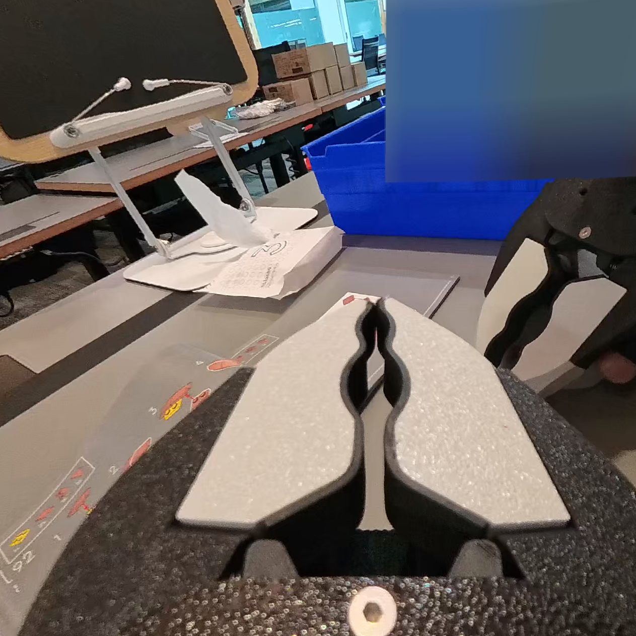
### If I'm looking through this camera, how far away is the blue bin at pixel (356, 189), in m?
0.44 m

### What's the camera depth reading for pixel (492, 323), in m?
0.22 m

### Say the depth of pixel (46, 215). Answer in m.
1.66 m

### Estimate the camera's range to pixel (588, 407). Answer in m.
0.20 m

### How far is pixel (126, 4) from where the picture was taken, in m?
0.50 m

### Camera-to-pixel (588, 380) range, in m?
0.21 m

### is pixel (467, 427) behind pixel (165, 44) depth-wise
True or false?
false

